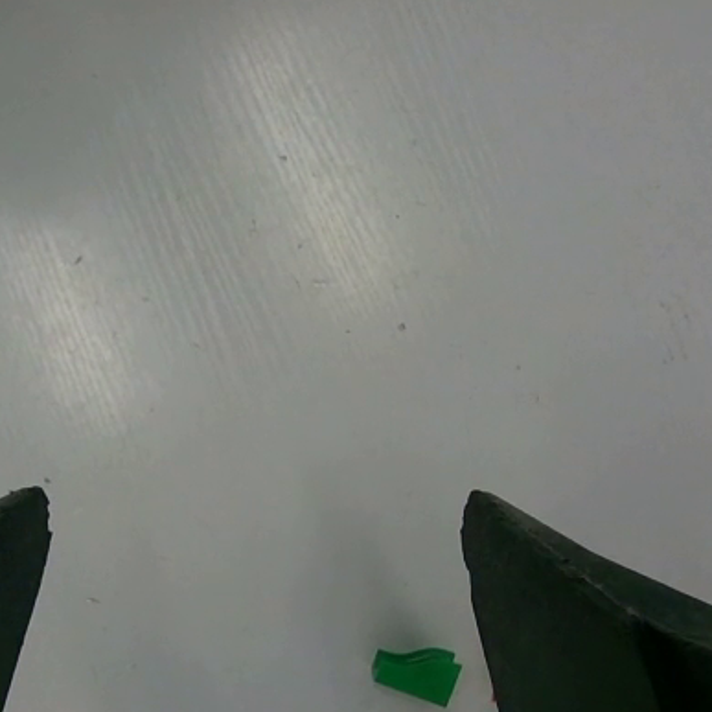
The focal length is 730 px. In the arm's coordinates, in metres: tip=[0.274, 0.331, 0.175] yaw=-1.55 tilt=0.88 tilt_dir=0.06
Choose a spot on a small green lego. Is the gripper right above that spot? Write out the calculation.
Small green lego: pixel (424, 674)
Going straight down, the gripper lands at: (288, 460)
Gap right in the picture ≈ 0.057 m
Gap up in the picture ≈ -0.087 m
Picture right, in the arm's axes = (cos(yaw), sin(yaw)) = (cos(-1.55), sin(-1.55)) = (0.021, -1.000)
Picture up, in the arm's axes = (-sin(yaw), cos(yaw)) = (1.000, 0.021)
Move = gap right × picture right + gap up × picture up = 0.057 × (0.021, -1.000) + (-0.087) × (1.000, 0.021) = (-0.086, -0.059) m
Target = tip + move = (0.274, 0.331) + (-0.086, -0.059) = (0.188, 0.272) m
Distance to move = √((-0.086)² + (-0.059)²) = 0.104 m
Lined up (within 0.02 m)? 0.104 ≥ 0.02, so no
